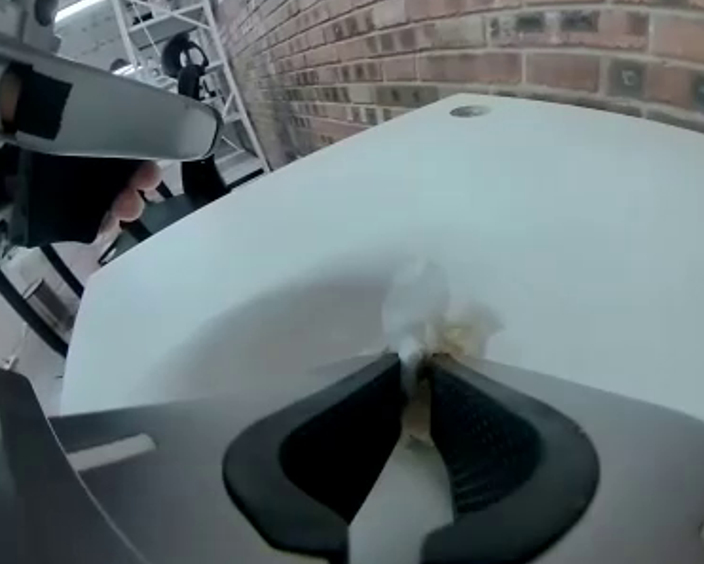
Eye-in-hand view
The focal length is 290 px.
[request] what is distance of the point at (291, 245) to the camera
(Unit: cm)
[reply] 21.3 centimeters
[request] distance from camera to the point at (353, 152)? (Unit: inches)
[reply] 12.2 inches
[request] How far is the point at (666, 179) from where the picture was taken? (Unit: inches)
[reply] 5.1 inches
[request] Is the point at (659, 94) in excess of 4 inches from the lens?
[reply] yes
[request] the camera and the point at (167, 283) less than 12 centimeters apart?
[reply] no
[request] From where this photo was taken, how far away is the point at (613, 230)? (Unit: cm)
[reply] 12.5 centimeters
